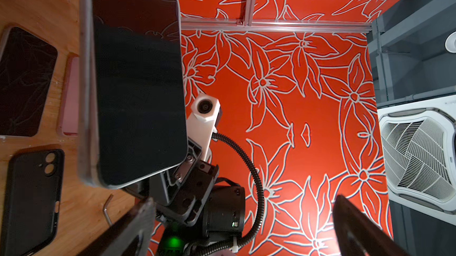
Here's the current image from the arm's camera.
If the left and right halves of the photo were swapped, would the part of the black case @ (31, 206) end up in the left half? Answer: No
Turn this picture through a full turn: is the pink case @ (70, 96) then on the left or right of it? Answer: Left
